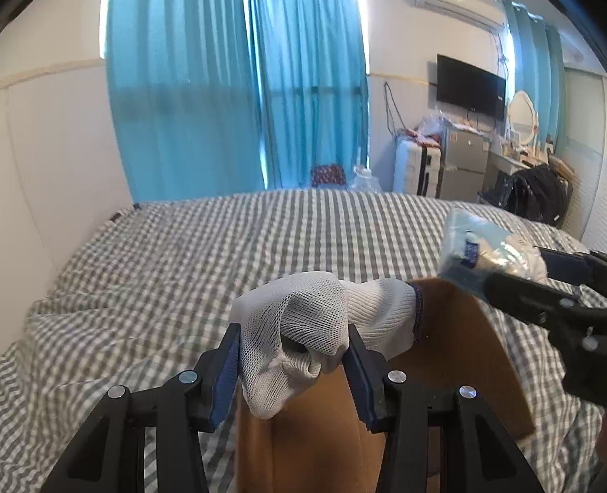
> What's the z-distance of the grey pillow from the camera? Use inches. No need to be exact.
not in view
> Tell me the distance from the viewpoint to the dark-edged cuff. Use inches. No need to be exact.
4
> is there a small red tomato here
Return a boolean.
false
